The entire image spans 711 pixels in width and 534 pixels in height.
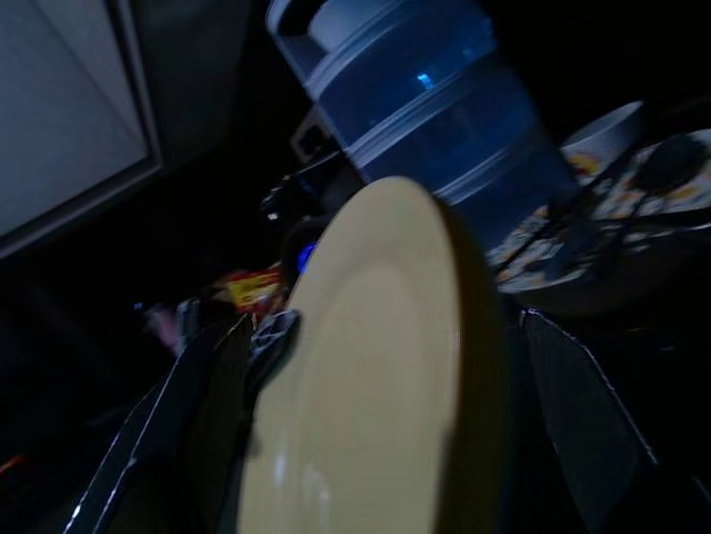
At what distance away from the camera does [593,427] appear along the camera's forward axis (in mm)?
76

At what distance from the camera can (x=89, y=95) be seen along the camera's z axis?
1.100 meters

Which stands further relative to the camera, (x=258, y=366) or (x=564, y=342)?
(x=258, y=366)

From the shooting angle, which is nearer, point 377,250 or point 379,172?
point 377,250

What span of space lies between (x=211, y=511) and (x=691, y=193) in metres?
0.312

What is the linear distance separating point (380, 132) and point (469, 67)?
135 millimetres

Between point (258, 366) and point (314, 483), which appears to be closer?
point (314, 483)

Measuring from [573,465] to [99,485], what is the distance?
7.9 cm

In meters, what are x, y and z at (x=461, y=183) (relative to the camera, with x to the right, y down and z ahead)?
(0.132, -0.086, 0.542)

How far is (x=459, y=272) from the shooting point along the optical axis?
0.125m

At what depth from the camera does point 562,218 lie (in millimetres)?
364

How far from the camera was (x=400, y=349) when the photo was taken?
0.556 ft

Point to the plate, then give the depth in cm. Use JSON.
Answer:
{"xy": [378, 378], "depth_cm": 18.9}

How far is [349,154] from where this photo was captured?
0.600m

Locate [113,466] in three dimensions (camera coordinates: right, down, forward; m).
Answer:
(-0.033, 0.030, 0.062)

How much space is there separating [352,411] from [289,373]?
8.6 cm

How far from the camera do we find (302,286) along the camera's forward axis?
27.8 cm

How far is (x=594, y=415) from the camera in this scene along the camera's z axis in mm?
76
